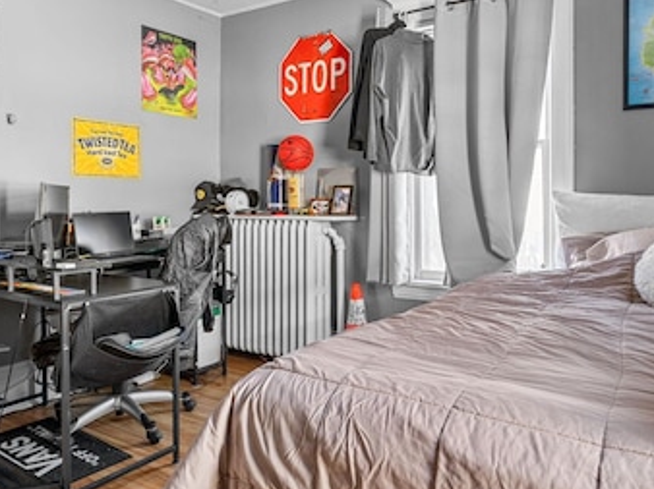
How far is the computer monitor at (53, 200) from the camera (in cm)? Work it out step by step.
Endpoints: (43, 182), (43, 217)
Actual span ≈ 17.7 cm
Span in the image = 217 − 182 = 35 px
Focal length ≈ 520 px
Distance = focal length × actual span / span in the image = 520 × 17.7 / 35 = 263.0 cm
